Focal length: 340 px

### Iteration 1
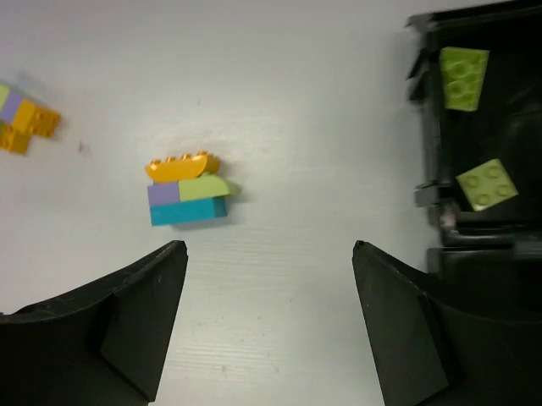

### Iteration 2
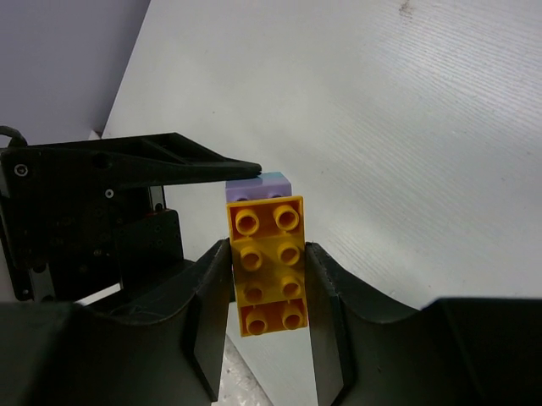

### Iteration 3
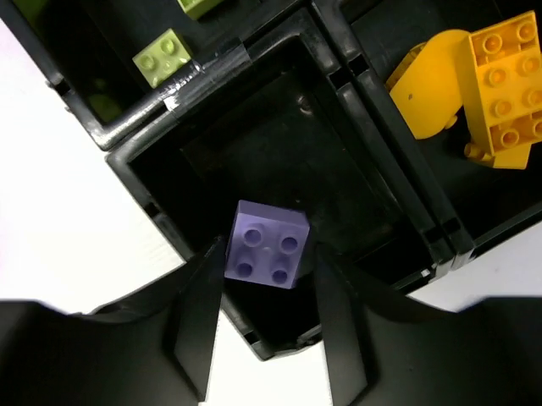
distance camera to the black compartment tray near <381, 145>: 15 centimetres
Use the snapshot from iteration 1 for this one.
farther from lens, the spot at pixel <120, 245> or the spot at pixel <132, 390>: The spot at pixel <120, 245>
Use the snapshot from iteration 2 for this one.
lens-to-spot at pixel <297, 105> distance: 40 centimetres
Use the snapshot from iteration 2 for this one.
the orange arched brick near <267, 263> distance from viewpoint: 14 centimetres
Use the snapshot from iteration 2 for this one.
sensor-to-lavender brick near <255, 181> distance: 17 centimetres
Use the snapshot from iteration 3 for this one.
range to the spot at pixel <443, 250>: 17 centimetres
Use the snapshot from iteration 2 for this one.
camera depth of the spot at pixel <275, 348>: 41 centimetres
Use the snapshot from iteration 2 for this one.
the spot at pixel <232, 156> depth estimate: 46 centimetres
